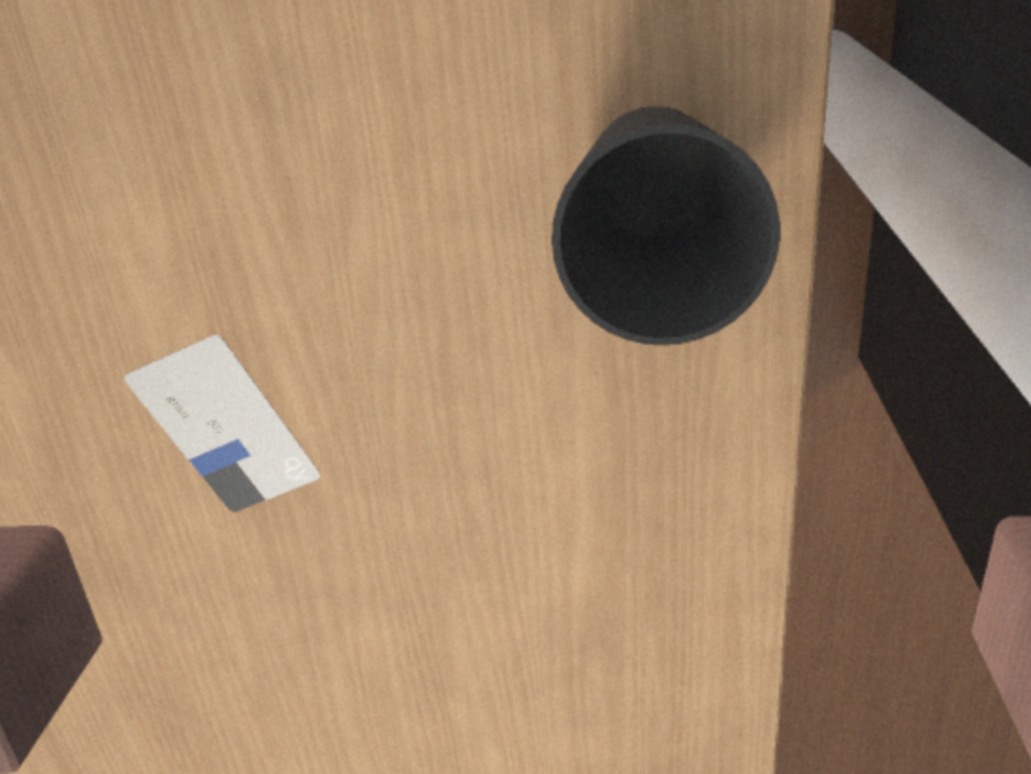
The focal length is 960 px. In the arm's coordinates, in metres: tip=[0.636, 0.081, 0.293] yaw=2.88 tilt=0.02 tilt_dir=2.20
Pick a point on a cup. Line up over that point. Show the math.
Cup: at (665, 230)
Where the gripper would land: (576, 65)
Error right in the image ≈ 0.037 m
Error up in the image ≈ -0.067 m
Image right, in the arm's axes = (cos(yaw), sin(yaw)) = (cos(2.88), sin(2.88)) = (-0.966, 0.259)
Image up, in the arm's axes = (-sin(yaw), cos(yaw)) = (-0.259, -0.966)
Move = error right * image right + error up * image up = 0.037 * (-0.966, 0.259) + (-0.067) * (-0.259, -0.966) = (-0.018, 0.074) m
Goal = tip + move = (0.636, 0.081) + (-0.018, 0.074) = (0.618, 0.155) m
Distance to move = sqrt((-0.018)^2 + 0.074^2) = 0.076 m
Already lined up (within 0.02 m)? 0.076 >= 0.02, so no
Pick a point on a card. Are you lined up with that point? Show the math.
Card: at (222, 424)
Where the gripper would land: (576, 65)
Error right in the image ≈ -0.174 m
Error up in the image ≈ -0.161 m
Image right, in the arm's axes = (cos(yaw), sin(yaw)) = (cos(2.88), sin(2.88)) = (-0.966, 0.259)
Image up, in the arm's axes = (-sin(yaw), cos(yaw)) = (-0.259, -0.966)
Move = error right * image right + error up * image up = -0.174 * (-0.966, 0.259) + (-0.161) * (-0.259, -0.966) = (0.210, 0.110) m
Goal = tip + move = (0.636, 0.081) + (0.210, 0.110) = (0.846, 0.191) m
Distance to move = sqrt(0.210^2 + 0.110^2) = 0.237 m
Lined up (within 0.02 m)? 0.237 >= 0.02, so no
